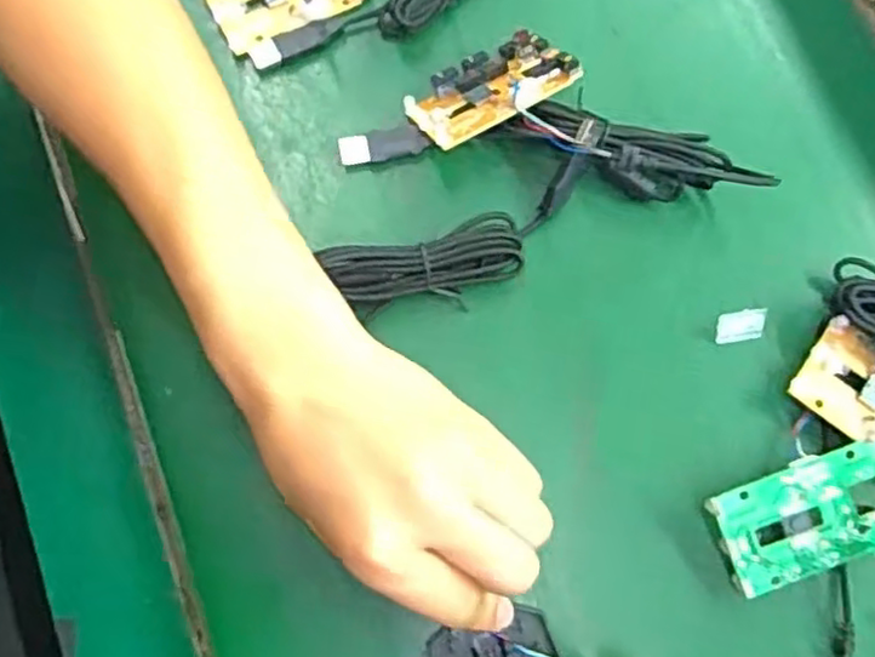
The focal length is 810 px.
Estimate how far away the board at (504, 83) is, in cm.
38.3
